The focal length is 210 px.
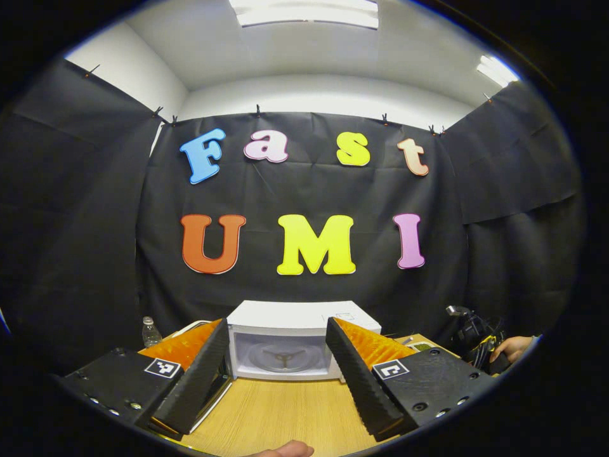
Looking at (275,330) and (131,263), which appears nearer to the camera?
(275,330)

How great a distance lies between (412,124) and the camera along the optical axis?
1104mm

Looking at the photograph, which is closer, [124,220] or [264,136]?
[124,220]

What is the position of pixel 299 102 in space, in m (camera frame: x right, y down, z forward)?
(-0.010, -0.930, 1.085)

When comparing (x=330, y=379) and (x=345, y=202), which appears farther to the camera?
(x=345, y=202)

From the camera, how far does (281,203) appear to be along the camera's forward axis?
35.11 inches

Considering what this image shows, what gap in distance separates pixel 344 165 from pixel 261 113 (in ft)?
2.002

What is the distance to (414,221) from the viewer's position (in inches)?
34.36

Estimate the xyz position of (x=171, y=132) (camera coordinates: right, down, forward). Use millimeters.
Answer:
(-765, -656, 884)

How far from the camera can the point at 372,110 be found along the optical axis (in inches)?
42.76

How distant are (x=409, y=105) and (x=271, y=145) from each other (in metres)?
1.185

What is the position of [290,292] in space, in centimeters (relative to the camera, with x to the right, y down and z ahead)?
(-5.5, 30.1, 80.5)

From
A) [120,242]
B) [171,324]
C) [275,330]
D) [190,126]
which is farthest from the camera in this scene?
[190,126]

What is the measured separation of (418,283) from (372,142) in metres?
0.867

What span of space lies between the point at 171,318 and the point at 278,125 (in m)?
1.272

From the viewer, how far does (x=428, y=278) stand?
32.02 inches

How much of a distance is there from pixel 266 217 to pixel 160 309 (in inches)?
28.79

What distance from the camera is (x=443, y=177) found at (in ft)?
2.962

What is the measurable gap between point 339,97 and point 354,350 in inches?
58.80

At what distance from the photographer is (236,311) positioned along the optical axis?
1.698ft

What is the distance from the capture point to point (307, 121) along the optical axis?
3.287 feet

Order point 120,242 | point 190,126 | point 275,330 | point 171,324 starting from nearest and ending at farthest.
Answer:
point 275,330
point 120,242
point 171,324
point 190,126

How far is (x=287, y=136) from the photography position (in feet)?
3.193
